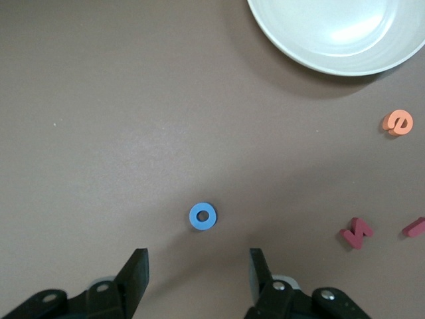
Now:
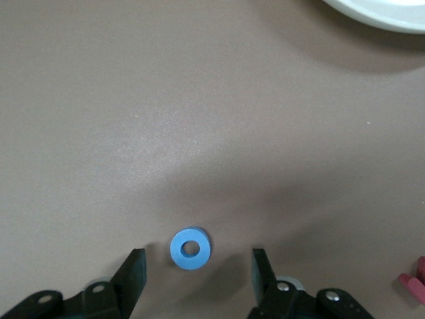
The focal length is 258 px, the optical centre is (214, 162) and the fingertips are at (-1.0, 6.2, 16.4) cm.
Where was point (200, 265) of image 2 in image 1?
[210, 226]
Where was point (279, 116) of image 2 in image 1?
[259, 127]
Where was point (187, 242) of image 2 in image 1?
[201, 211]
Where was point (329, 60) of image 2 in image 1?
[290, 90]
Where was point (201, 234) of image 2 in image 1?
[210, 205]
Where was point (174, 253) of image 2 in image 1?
[192, 219]
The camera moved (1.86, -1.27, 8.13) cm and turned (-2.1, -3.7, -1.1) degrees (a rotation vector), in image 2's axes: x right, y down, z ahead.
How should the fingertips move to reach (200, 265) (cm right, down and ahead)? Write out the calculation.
In image 1: (210, 226)
Lens distortion: small
Without the rotation = (210, 226) rotated by (2.1, 3.7, 1.1) degrees = (226, 216)
Disparity in y = 216 - 265 = -49 px
Pixels from centre = 216 - 162 = 54 px
Depth = (focal length * move down - pixels from centre * move ahead) / disparity = (258 * (-1.27) - 54 * 8.13) / (-49) = (-327.66 - 439.02) / (-49) = -766.68 / (-49) = 15.6 cm
Right of the camera = (x - centre x) * depth / focal length = (200 - 214) * 15.6 / 258 = -0.8 cm
Down from the camera = (y - centre y) * depth / focal length = (265 - 162) * 15.6 / 258 = 6.2 cm
From the fingertips = (right, down, depth) - fingertips = (-0.8, 6.2, 15.6) - (-1.0, 6.2, 16.4) = (0.2, 0.0, -0.8) cm
Between the fingers? yes
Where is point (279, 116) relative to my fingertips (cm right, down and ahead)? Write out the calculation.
In image 1: (259, 127)
Lens distortion: small
Without the rotation = (259, 127) rotated by (2.1, 3.7, 1.1) degrees = (277, 118)
Disparity in x = 277 - 279 = -2 px, too small to triangulate
Depth ~ 16.7 cm
Right of the camera = (x - centre x) * depth / focal length = (279 - 214) * 16.7 / 258 = 4.2 cm
Down from the camera = (y - centre y) * depth / focal length = (116 - 162) * 16.7 / 258 = -3.0 cm
From the fingertips = (right, down, depth) - fingertips = (4.2, -3.0, 16.7) - (-1.0, 6.2, 16.4) = (5.2, -9.2, 0.3) cm
Between the fingers? no
